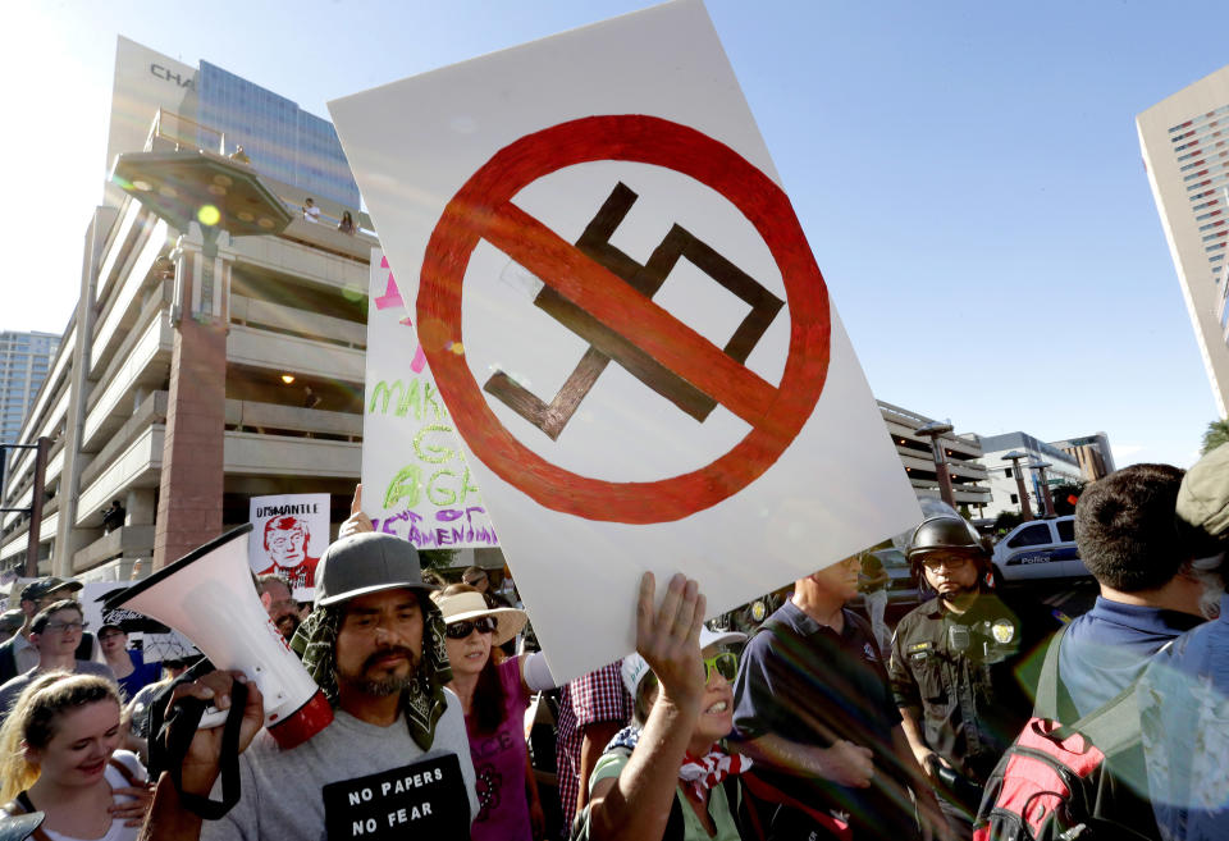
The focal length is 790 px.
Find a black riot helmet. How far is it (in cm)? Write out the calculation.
Position in the image: (944, 539)
Edge pixels: (905, 548), (979, 535)
Apparent size = √((979 − 905)² + (548 − 535)²) = 75 px
Real size ≈ 26.1 cm
Depth = focal length × real size ÷ apparent size = 790 × 26.1 ÷ 75 = 274.9 cm
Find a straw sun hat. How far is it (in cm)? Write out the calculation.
Position in the image: (480, 609)
Edge pixels: (432, 597), (524, 626)
Apparent size = √((524 − 432)² + (626 − 597)²) = 96 px
Real size ≈ 32.1 cm
Depth = focal length × real size ÷ apparent size = 790 × 32.1 ÷ 96 = 264.2 cm
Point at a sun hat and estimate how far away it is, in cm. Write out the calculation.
Position in the image: (368, 567)
Edge pixels: (316, 576), (417, 560)
Apparent size = √((417 − 316)² + (576 − 560)²) = 102 px
Real size ≈ 21.6 cm
Depth = focal length × real size ÷ apparent size = 790 × 21.6 ÷ 102 = 167.3 cm
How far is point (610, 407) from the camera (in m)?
1.265
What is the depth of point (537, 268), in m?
1.282
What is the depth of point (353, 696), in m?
1.589
